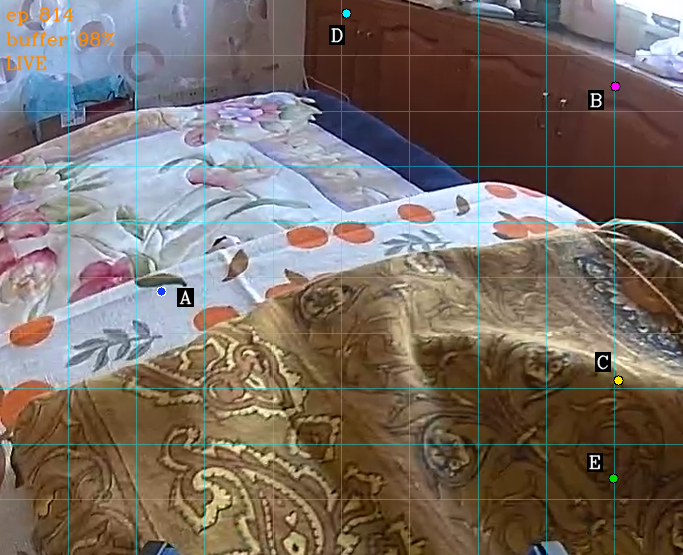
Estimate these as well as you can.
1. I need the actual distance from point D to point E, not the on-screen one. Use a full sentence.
distance from point D to point E is roughly 1924 mm
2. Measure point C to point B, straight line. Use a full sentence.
Point C and point B sit about 1241 mm from each other.
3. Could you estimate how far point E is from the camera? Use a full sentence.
Along the camera's viewing axis, point E is 144 mm out.
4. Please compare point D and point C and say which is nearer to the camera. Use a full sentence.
Of point D and point C, the camera is closer to point C.
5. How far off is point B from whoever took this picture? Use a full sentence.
The z-distance from the camera to point B is 1159 mm.
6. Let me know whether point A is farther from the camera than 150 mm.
Yes
